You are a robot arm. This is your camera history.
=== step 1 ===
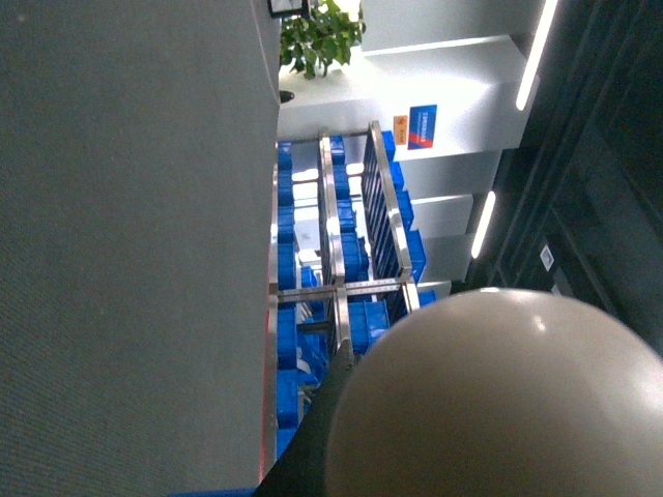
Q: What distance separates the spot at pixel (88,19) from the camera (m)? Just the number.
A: 0.293
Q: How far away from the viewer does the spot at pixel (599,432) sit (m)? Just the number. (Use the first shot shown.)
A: 0.063
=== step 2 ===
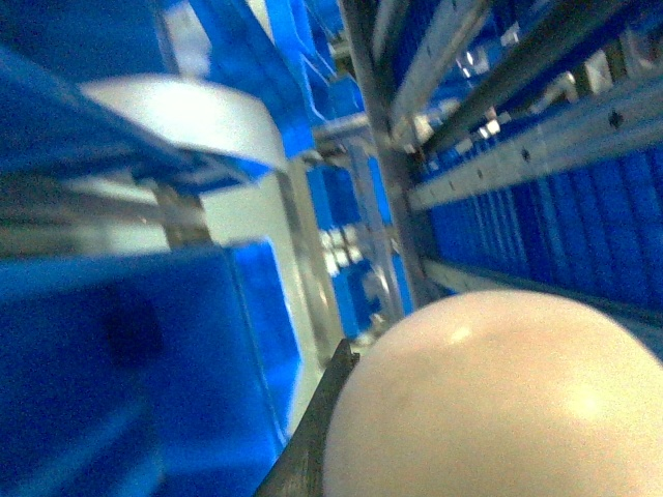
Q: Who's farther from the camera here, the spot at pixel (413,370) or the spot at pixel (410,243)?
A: spot at pixel (410,243)
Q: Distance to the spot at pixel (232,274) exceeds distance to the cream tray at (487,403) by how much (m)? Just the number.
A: 0.504
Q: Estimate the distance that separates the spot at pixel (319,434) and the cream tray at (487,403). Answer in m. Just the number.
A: 0.035
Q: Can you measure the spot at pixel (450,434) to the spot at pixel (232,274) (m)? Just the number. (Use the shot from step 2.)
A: 0.533
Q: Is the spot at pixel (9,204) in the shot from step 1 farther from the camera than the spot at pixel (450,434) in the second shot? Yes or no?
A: Yes.
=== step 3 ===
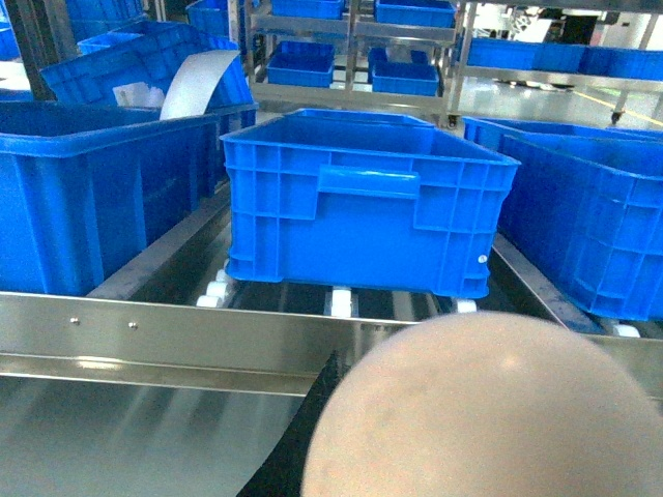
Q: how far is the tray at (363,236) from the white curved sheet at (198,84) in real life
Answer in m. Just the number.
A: 0.485
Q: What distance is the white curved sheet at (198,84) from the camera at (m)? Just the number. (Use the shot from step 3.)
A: 0.738
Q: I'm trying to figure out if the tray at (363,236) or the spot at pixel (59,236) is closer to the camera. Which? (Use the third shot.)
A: spot at pixel (59,236)
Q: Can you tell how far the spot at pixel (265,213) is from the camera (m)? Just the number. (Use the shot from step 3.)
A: 0.446
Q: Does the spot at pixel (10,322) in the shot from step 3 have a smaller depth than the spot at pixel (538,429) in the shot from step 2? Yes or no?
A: No.
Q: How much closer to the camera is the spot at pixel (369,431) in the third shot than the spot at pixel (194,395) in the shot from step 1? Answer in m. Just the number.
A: 0.373
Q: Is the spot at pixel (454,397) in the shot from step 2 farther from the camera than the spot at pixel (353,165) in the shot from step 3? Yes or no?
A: No.
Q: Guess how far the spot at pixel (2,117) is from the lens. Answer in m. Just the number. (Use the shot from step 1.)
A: 0.208
